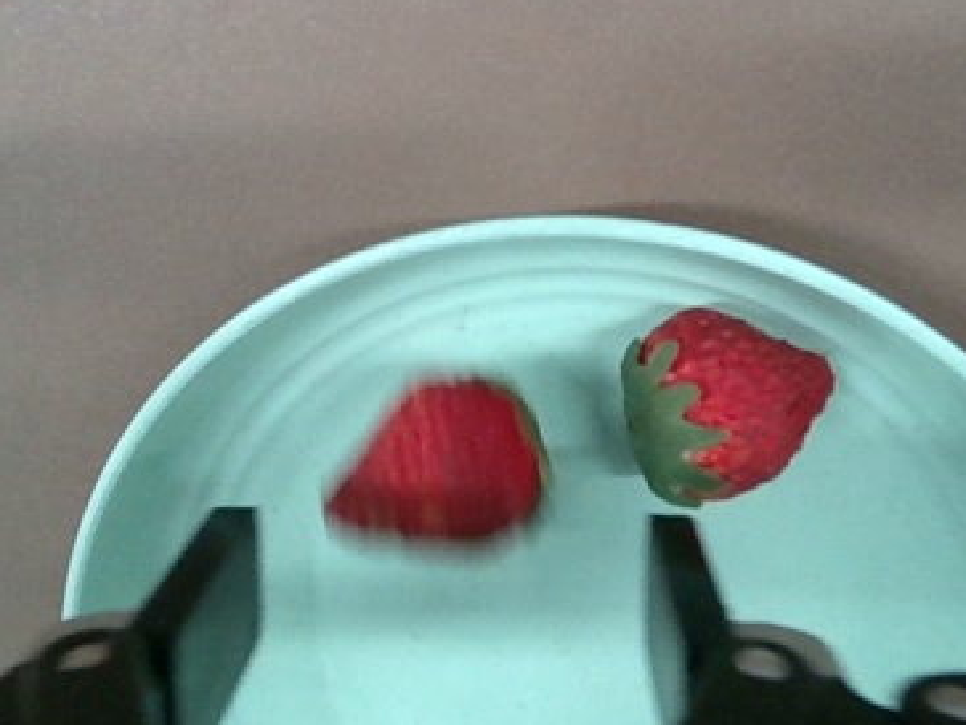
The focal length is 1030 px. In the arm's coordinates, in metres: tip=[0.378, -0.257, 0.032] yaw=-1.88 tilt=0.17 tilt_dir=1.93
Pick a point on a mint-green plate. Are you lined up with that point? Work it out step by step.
Mint-green plate: at (420, 697)
Going straight down, the gripper lands at: (469, 547)
Offset right in the picture ≈ -0.016 m
Offset up in the picture ≈ -0.048 m
Picture right, in the arm's axes = (cos(yaw), sin(yaw)) = (cos(-1.88), sin(-1.88)) = (-0.304, -0.953)
Picture up, in the arm's axes = (-sin(yaw), cos(yaw)) = (0.953, -0.304)
Move = offset right × picture right + offset up × picture up = -0.016 × (-0.304, -0.953) + (-0.048) × (0.953, -0.304) = (-0.041, 0.030) m
New position = tip + move = (0.378, -0.257) + (-0.041, 0.030) = (0.337, -0.227) m
Length of the move = √((-0.041)² + 0.030²) = 0.051 m
Lined up (within 0.02 m)? 0.051 ≥ 0.02, so no
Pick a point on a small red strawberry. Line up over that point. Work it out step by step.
Small red strawberry: at (723, 397)
Going straight down, the gripper lands at: (469, 547)
Offset right in the picture ≈ 0.042 m
Offset up in the picture ≈ 0.032 m
Picture right, in the arm's axes = (cos(yaw), sin(yaw)) = (cos(-1.88), sin(-1.88)) = (-0.304, -0.953)
Picture up, in the arm's axes = (-sin(yaw), cos(yaw)) = (0.953, -0.304)
Move = offset right × picture right + offset up × picture up = 0.042 × (-0.304, -0.953) + 0.032 × (0.953, -0.304) = (0.018, -0.050) m
New position = tip + move = (0.378, -0.257) + (0.018, -0.050) = (0.396, -0.307) m
Length of the move = √(0.018² + (-0.050)²) = 0.053 m
Lined up before the move (within 0.02 m)? 0.053 ≥ 0.02, so no
